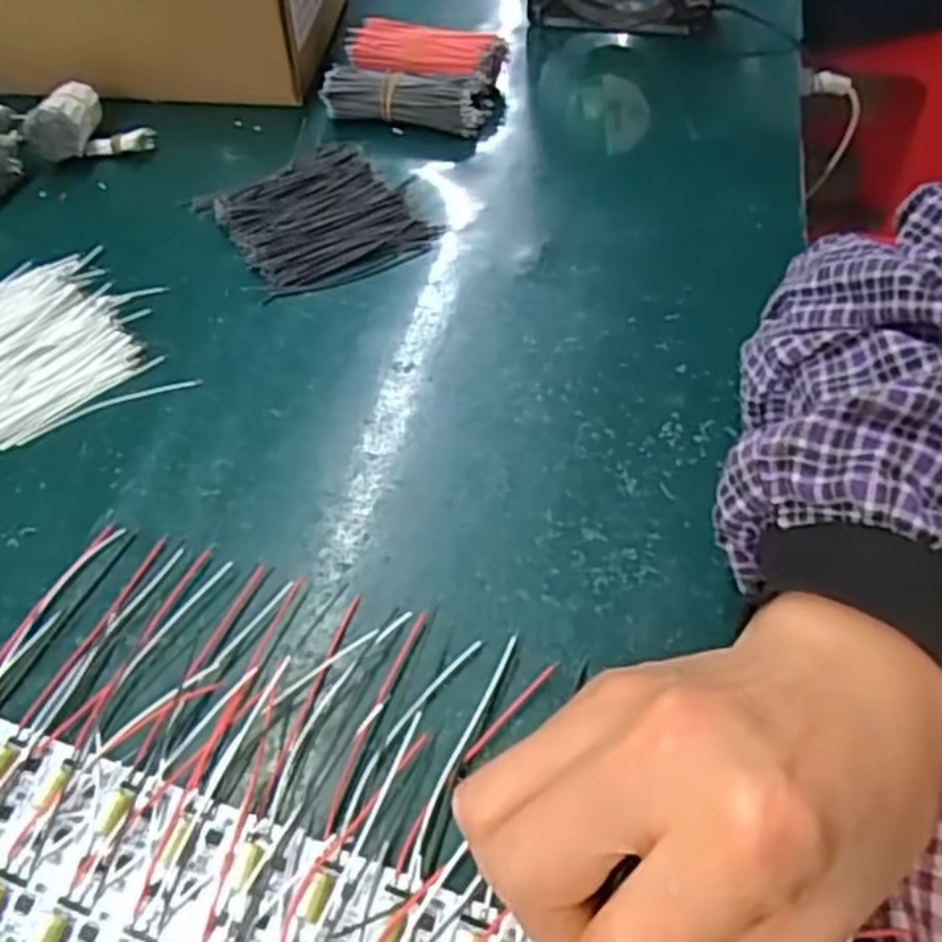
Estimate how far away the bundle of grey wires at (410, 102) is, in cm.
52.9
